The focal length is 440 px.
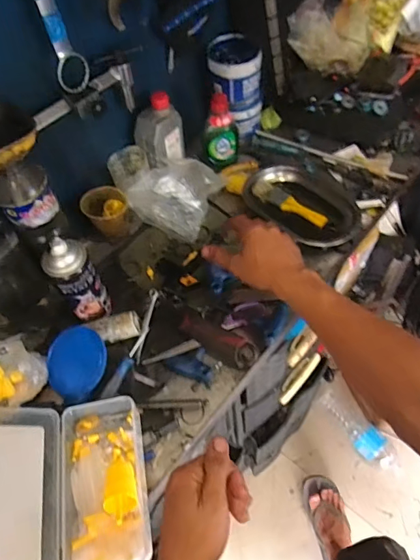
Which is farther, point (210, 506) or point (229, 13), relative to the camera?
point (229, 13)

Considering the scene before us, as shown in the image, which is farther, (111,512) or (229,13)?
(229,13)

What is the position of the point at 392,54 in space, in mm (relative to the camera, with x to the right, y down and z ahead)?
(411, -506, 994)

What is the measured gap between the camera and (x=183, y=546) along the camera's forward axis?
385mm

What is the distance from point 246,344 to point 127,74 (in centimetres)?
46.9

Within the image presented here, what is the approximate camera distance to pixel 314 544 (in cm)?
126.4

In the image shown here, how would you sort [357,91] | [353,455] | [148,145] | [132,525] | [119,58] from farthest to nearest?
[353,455], [357,91], [148,145], [119,58], [132,525]

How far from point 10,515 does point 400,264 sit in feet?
3.377

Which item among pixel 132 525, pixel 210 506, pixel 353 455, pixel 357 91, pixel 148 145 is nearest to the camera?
pixel 210 506

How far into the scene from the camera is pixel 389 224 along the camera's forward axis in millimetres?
1433

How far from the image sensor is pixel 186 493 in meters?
0.401

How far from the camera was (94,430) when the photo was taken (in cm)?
61.0

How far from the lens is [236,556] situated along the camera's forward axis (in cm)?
127.7

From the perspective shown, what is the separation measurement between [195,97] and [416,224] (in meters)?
0.915

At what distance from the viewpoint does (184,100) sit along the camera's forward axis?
858 millimetres

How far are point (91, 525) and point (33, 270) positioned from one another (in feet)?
1.221

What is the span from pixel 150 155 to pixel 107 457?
0.516 meters

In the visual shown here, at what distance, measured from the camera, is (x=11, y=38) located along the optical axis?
0.592m

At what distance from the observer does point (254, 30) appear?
2.754 ft

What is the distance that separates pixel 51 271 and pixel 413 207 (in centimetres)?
119.9

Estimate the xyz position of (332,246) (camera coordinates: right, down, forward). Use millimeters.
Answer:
(210, -58, 761)

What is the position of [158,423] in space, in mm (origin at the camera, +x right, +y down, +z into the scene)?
(-73, 204, 632)

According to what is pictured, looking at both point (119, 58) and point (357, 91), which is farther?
point (357, 91)
